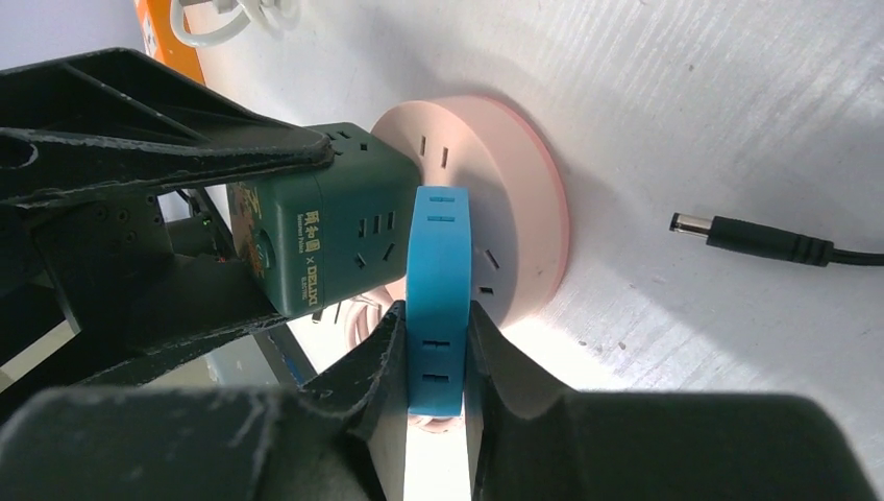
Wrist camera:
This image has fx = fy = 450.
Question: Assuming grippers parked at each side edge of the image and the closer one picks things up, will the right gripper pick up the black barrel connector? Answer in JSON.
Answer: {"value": "yes"}

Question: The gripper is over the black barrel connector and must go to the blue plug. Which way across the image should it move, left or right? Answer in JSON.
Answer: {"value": "left"}

